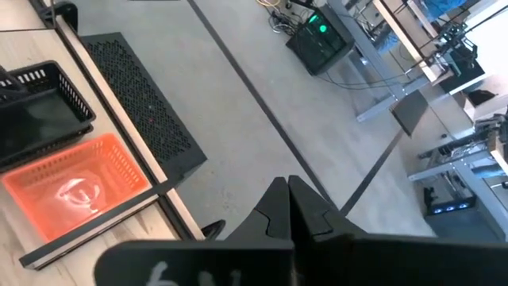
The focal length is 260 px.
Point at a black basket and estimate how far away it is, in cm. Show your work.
Location: (40, 103)
Edges: (47, 61), (47, 152)
Size in the image = 152 − 61 = 91 px
Actual size ≈ 14.7 cm
Depth = focal length × actual size / size in the image = 260 × 14.7 / 91 = 42.0 cm
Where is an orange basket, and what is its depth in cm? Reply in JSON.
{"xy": [75, 191], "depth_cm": 42.2}
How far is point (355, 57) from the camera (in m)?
3.034
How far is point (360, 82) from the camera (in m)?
3.152
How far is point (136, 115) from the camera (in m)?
0.870
